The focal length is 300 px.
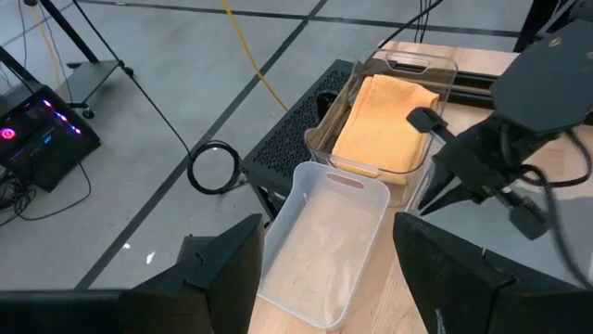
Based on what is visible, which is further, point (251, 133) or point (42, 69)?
point (42, 69)

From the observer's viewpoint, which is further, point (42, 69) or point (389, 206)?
point (42, 69)

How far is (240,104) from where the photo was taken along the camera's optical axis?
6.680 feet

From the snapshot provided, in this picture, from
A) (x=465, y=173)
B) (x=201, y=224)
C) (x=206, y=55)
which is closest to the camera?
(x=465, y=173)

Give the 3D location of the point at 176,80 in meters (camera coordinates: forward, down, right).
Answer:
(2.368, -0.712, -0.973)

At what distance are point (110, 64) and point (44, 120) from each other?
824 mm

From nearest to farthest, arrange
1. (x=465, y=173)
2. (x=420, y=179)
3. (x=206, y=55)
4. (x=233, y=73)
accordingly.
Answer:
(x=465, y=173) < (x=420, y=179) < (x=233, y=73) < (x=206, y=55)

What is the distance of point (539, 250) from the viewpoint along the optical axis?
382 mm

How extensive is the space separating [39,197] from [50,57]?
1659 millimetres

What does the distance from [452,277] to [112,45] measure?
3.680 metres

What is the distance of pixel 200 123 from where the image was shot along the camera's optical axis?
1993 millimetres

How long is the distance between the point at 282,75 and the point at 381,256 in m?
1.904

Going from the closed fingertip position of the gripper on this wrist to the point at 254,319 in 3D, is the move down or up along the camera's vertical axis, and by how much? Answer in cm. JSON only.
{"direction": "down", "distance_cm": 18.1}

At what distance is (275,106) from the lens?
1952 millimetres

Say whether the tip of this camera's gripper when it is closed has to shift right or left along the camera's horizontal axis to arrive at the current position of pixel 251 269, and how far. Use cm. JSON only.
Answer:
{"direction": "left", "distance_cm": 2.4}

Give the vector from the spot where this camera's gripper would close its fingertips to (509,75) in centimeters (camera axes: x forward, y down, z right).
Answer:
(12.0, -9.2, 15.2)

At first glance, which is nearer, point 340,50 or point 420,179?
point 420,179

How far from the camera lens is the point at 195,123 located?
2.004 metres

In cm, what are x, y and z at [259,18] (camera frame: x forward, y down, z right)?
(271.9, -138.3, -35.8)

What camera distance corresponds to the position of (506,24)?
2.017 m

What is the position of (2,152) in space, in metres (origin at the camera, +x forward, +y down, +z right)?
(1.702, -0.100, -1.700)

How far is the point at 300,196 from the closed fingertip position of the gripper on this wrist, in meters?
0.361

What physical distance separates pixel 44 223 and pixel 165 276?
2227mm

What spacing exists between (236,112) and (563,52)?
1.902 m

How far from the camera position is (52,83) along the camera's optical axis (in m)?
2.444

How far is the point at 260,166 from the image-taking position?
90.0cm

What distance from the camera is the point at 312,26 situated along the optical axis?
2.462 m
